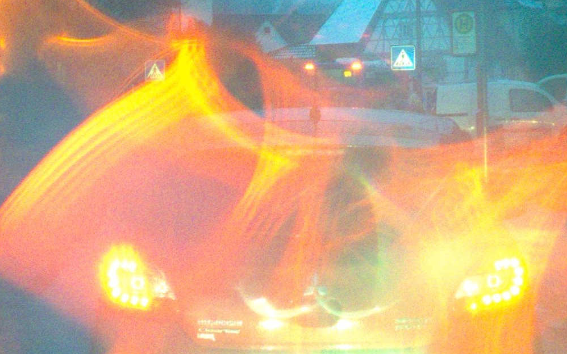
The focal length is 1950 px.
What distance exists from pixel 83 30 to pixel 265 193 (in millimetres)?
55496

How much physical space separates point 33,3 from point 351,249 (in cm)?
3988

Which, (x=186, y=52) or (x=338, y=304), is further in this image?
(x=186, y=52)

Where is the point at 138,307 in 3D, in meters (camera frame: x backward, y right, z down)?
(-6.49, -0.48, 0.43)

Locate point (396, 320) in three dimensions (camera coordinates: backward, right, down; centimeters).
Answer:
(-638, 37, 47)

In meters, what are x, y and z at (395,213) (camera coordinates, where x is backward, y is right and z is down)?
(-6.45, 0.37, 0.12)

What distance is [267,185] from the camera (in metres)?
6.48

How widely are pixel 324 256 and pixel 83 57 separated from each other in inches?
2214

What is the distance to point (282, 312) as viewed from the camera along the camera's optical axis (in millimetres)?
6392

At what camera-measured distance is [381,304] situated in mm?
6390

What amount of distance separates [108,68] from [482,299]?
64.2 m

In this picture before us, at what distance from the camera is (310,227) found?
6.43 metres

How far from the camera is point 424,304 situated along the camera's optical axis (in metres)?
6.41

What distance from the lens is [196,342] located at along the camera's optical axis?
643 cm

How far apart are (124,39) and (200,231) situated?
210 ft

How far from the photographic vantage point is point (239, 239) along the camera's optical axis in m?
6.45

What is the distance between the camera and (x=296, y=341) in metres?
6.37

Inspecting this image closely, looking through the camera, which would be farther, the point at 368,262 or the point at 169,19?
the point at 169,19

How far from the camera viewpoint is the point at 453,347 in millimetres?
6374

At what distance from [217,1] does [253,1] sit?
134 centimetres
